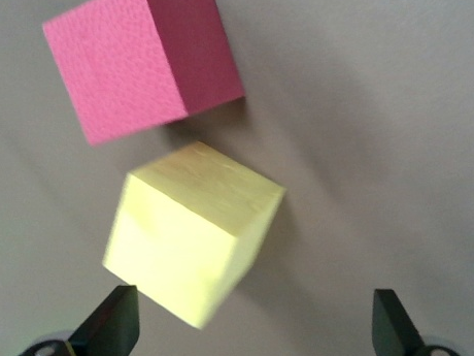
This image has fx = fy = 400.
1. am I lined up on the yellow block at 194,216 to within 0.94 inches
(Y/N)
N
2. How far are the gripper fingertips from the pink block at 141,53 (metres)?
~0.117 metres
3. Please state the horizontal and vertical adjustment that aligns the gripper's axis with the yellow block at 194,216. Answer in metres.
left 0.029 metres and up 0.035 metres
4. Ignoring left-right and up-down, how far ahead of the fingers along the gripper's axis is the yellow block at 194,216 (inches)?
~0.7 inches
